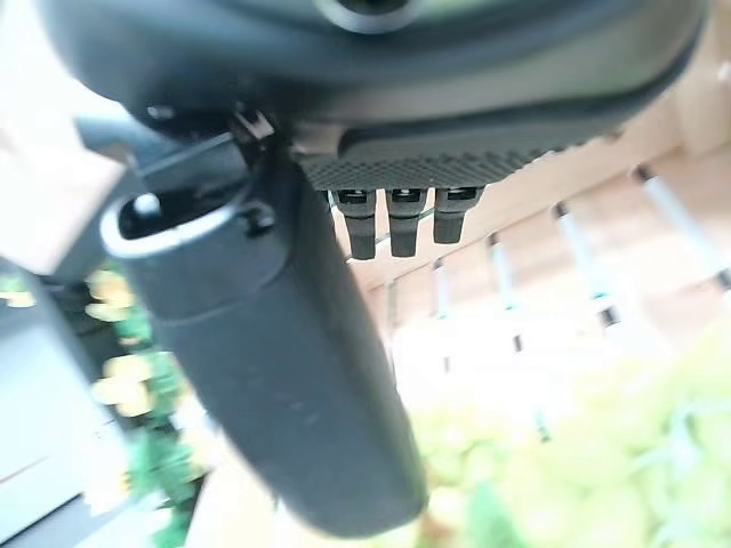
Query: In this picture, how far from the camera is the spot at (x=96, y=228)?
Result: 16.1 centimetres.
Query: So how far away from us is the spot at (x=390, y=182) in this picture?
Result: 8.0 centimetres.
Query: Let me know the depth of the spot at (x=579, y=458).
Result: 17.6 centimetres.
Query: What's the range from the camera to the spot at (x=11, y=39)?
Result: 10.9 centimetres.
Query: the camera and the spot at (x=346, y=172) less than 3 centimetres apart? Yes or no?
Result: No.
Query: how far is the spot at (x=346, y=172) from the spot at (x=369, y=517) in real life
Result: 9.6 centimetres.
